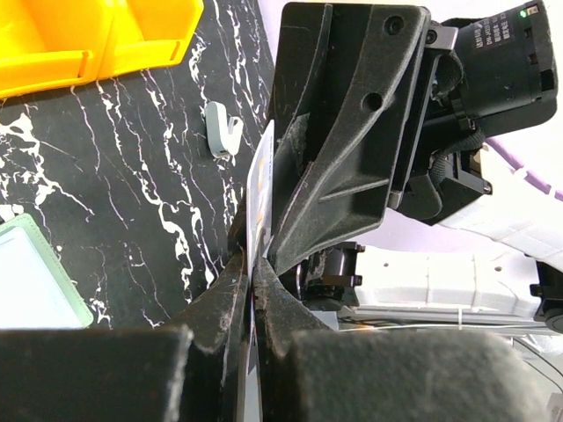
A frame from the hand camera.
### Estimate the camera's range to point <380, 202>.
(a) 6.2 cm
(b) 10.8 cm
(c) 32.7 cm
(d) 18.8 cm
(d)

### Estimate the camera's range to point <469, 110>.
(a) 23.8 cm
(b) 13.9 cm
(a)

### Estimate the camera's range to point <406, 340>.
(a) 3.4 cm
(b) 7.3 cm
(a)

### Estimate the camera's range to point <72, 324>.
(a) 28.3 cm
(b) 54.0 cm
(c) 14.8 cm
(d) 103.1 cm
(a)

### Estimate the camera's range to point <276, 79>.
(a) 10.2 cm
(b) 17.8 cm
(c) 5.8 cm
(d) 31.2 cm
(b)

